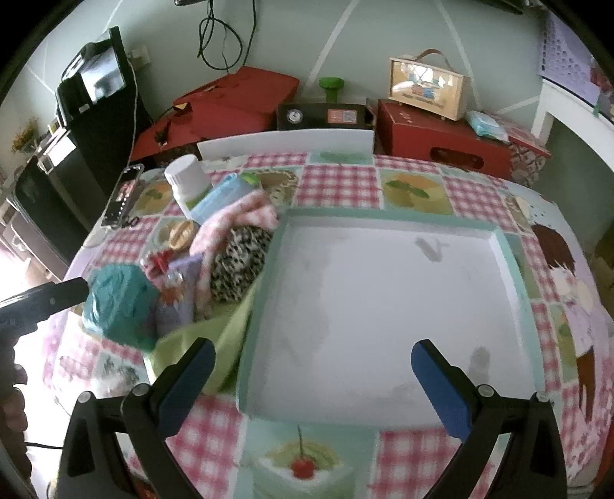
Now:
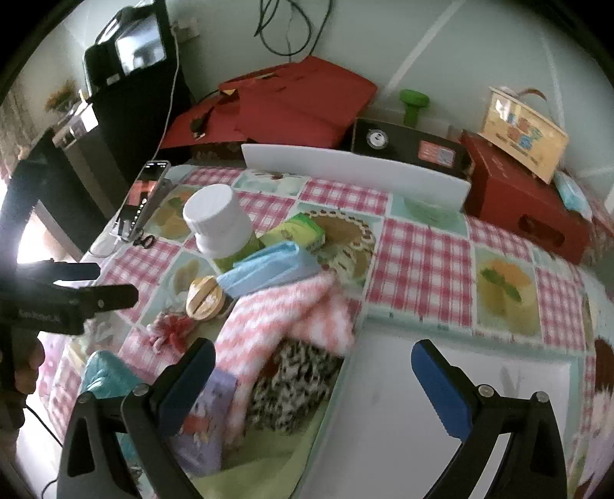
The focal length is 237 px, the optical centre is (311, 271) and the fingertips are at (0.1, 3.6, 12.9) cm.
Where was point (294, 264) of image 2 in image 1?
[235, 186]
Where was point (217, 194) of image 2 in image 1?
[185, 159]
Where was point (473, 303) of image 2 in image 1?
[380, 201]
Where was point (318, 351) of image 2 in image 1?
[255, 228]
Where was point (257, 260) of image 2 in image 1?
[213, 192]
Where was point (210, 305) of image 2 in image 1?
[186, 236]
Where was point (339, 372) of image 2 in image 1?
[270, 242]
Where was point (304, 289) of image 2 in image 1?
[244, 198]
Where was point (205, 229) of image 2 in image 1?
[179, 178]
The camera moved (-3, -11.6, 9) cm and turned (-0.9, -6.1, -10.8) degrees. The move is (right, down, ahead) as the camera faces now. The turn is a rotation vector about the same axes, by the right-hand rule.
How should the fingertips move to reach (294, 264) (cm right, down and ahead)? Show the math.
Same point in image 1: (235, 186)
Lens distortion: too large to triangulate
Depth: about 18.3 cm
Right of the camera = (x - centre x) * depth / focal length = (294 - 311) * 18.3 / 237 = -1.3 cm
Down from the camera = (y - centre y) * depth / focal length = (264 - 271) * 18.3 / 237 = -0.5 cm
From the fingertips = (right, down, depth) - fingertips = (-1.3, -0.5, 18.3) - (0.1, 3.6, 12.9) = (-1.4, -4.1, 5.4) cm
Between the fingers? no
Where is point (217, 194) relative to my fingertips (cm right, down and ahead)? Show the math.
Same point in image 1: (185, 159)
Lens distortion: too large to triangulate
Depth: about 18.6 cm
Right of the camera: about -8.1 cm
Down from the camera: about -6.6 cm
From the fingertips = (right, down, depth) - fingertips = (-8.1, -6.6, 18.6) - (0.1, 3.6, 12.9) = (-8.2, -10.2, 5.7) cm
Between the fingers? no
